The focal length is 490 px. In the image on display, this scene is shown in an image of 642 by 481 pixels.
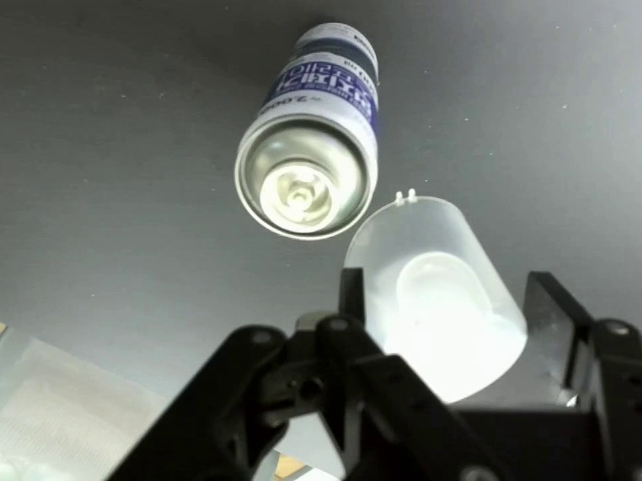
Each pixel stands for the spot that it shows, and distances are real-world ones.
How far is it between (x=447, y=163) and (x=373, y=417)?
12.66 inches

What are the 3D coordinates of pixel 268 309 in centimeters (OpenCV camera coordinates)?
(-5.2, 6.9, 49.5)

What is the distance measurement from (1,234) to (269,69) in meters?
0.298

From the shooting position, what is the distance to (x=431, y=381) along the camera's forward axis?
0.163 metres

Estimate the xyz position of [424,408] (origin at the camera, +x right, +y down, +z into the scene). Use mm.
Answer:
(18, 30, 85)

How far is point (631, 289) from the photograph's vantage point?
440 millimetres

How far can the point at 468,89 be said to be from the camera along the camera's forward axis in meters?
0.347

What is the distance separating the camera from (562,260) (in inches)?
16.83

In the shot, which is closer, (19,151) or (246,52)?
(246,52)

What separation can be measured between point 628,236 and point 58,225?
501 mm

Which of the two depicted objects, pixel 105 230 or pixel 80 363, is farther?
pixel 80 363

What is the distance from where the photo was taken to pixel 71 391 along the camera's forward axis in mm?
613

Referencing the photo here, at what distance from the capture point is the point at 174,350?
0.543 m

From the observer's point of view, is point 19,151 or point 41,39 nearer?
point 41,39

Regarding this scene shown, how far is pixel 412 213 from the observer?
0.187 meters

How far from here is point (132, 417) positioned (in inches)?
25.01

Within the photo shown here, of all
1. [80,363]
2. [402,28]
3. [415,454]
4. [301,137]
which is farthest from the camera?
[80,363]

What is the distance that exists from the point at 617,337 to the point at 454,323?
0.172ft

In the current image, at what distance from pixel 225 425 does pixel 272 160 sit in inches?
4.95

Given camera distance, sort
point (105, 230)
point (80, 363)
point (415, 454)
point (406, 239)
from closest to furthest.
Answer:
point (415, 454) < point (406, 239) < point (105, 230) < point (80, 363)

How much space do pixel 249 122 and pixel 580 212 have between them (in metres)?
0.280

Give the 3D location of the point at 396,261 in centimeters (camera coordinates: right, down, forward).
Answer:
(2.6, 0.7, 17.0)

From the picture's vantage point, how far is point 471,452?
7.2cm
